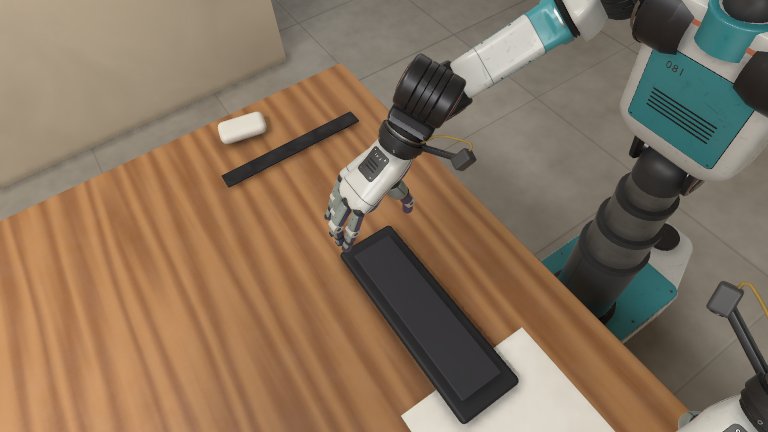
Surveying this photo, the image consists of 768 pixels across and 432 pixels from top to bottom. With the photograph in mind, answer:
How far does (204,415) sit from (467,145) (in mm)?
1578

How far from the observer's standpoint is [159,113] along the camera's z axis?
7.461ft

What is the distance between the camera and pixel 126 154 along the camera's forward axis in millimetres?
2168

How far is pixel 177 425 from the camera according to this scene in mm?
795

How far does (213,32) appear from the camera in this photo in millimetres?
2155

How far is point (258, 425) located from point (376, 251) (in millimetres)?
360

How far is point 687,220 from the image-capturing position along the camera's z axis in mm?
1821

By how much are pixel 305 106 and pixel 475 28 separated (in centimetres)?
166.2

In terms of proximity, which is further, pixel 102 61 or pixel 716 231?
pixel 102 61

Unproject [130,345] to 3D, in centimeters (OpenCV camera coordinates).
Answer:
(-45.7, 23.3, 87.7)

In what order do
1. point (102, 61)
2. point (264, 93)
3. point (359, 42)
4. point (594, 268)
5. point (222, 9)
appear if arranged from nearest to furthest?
1. point (594, 268)
2. point (102, 61)
3. point (222, 9)
4. point (264, 93)
5. point (359, 42)

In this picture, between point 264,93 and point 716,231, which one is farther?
point 264,93

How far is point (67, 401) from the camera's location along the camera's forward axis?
82.6 centimetres

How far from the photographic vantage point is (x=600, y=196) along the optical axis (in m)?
1.904

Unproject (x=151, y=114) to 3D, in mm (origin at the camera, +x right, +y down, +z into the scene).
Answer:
(-1077, -470, 2254)

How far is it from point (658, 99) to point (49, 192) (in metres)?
2.262

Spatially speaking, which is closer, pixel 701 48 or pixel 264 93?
pixel 701 48

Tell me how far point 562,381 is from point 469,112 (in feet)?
5.216

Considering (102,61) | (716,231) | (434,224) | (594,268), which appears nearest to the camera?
(434,224)

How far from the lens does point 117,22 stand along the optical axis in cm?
190.5

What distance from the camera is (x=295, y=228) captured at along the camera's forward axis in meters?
1.002

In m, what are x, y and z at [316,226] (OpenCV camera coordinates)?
(-0.139, 0.022, 1.002)

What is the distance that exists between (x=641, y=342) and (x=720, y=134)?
1.048 meters
